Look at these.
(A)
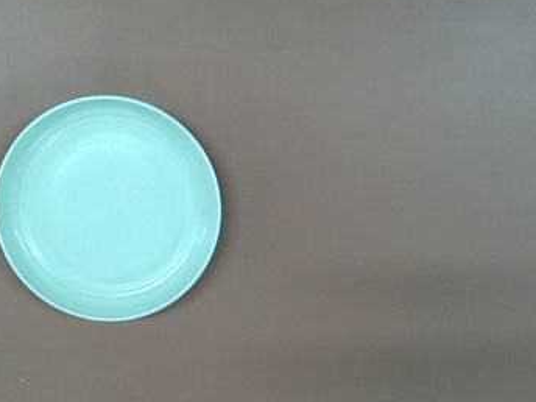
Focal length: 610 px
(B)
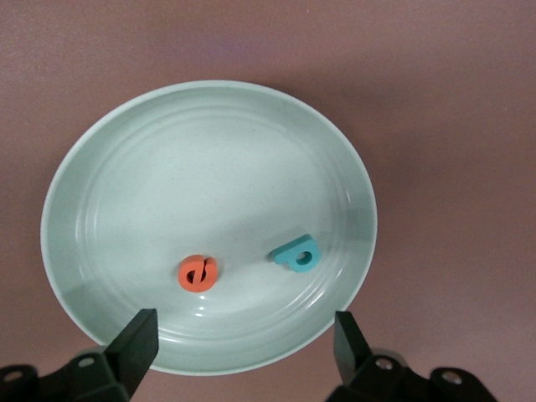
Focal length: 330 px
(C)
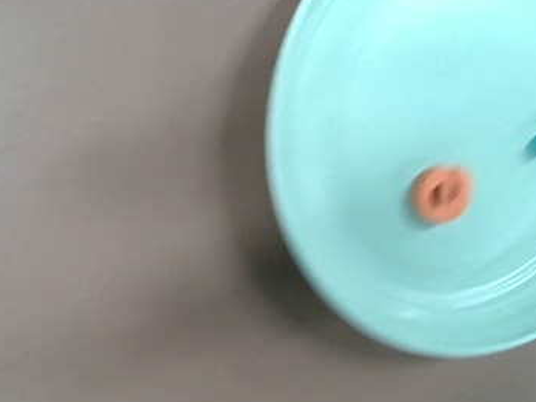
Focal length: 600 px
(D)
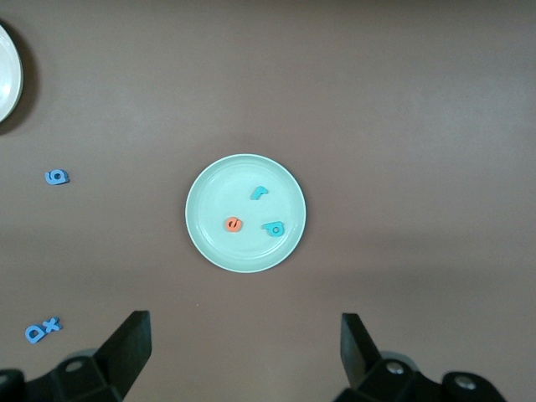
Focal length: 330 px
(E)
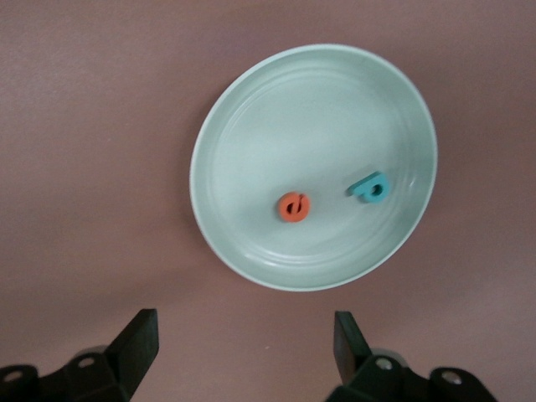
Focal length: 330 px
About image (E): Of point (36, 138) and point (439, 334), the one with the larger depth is point (439, 334).
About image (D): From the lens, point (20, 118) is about 0.540 m away.
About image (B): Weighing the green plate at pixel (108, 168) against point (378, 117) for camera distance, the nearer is the green plate at pixel (108, 168).
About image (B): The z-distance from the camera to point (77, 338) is 0.231 m.
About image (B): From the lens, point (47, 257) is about 0.176 m away.
